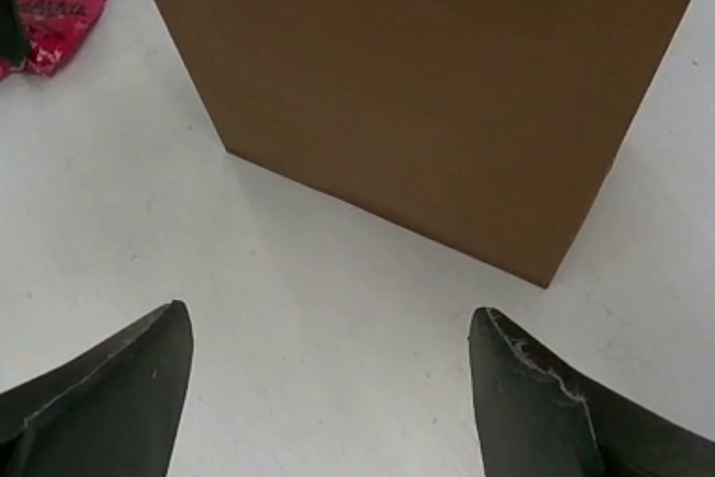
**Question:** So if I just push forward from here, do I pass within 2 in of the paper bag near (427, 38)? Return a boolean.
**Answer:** true

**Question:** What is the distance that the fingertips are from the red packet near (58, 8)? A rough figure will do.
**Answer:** around 44 cm

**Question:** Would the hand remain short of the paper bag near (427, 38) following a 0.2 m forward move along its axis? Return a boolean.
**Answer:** false

